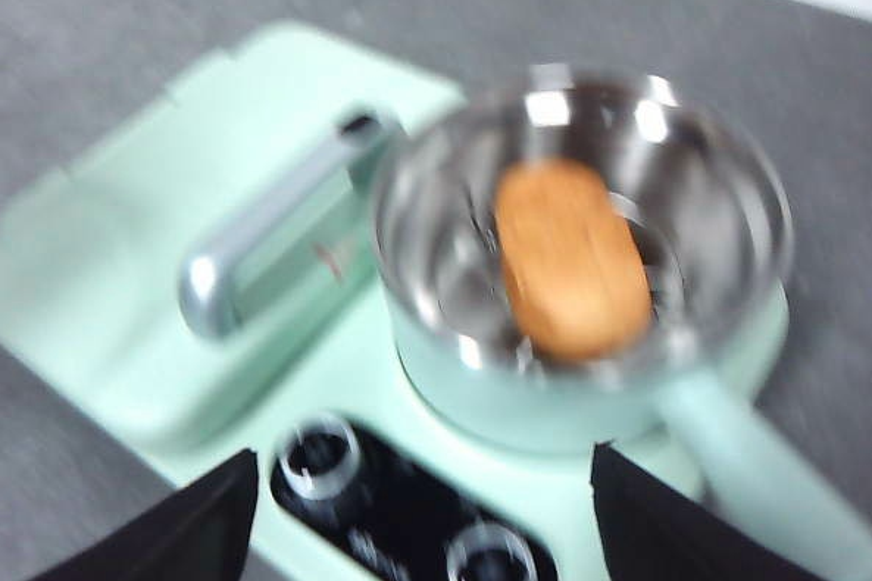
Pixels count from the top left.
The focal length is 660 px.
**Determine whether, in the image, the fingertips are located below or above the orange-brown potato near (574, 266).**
below

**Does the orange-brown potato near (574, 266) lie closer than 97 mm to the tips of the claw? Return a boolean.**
false

